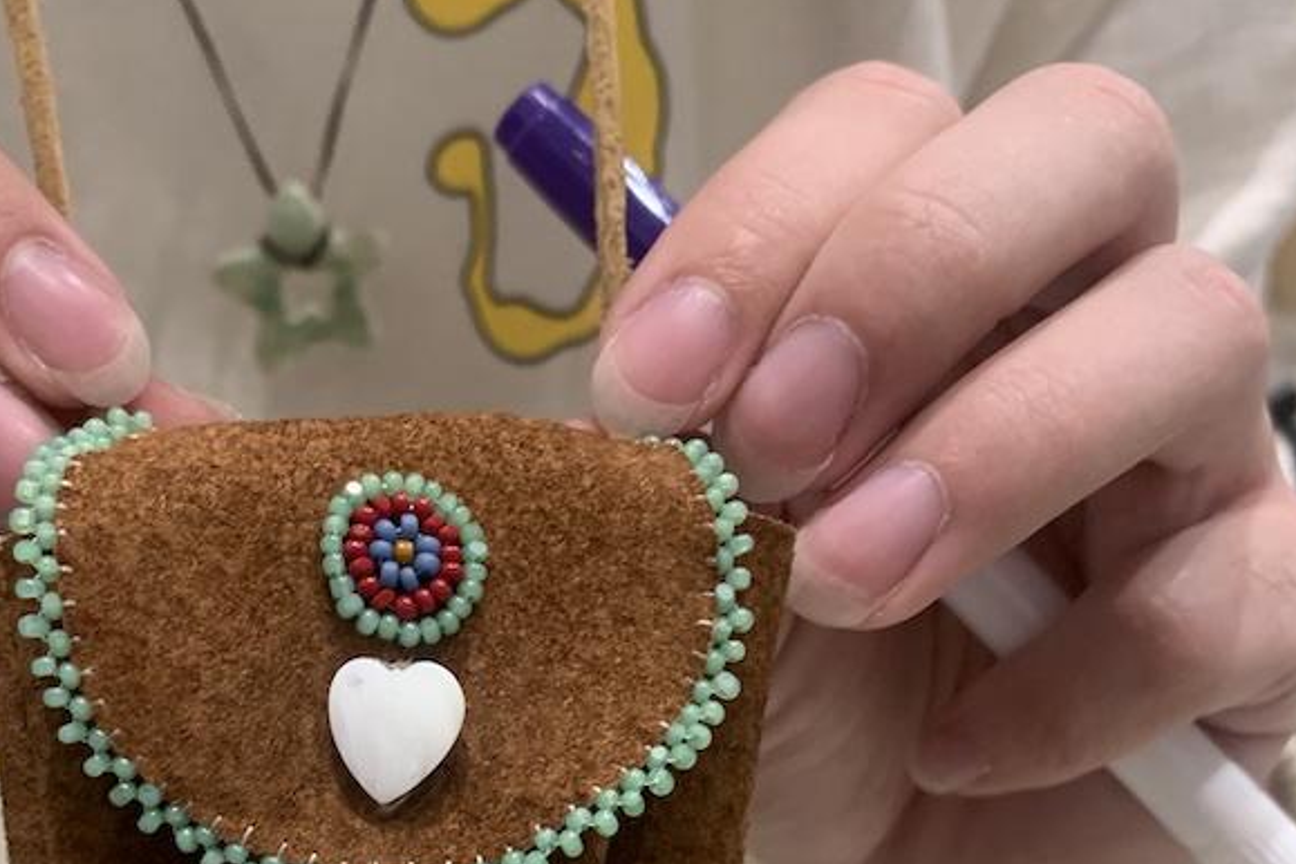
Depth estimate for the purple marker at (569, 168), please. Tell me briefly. 34.3 centimetres.
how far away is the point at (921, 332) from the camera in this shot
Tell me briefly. I'd estimate 32.5 centimetres.
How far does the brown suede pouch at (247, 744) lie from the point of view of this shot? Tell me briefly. Its depth is about 30.5 centimetres.
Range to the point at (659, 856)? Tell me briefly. 31.6 centimetres, roughly.
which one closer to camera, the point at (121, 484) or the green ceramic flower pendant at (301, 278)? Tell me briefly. The point at (121, 484) is closer.
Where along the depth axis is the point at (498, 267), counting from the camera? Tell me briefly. The camera is 41.6 centimetres from the point at (498, 267).
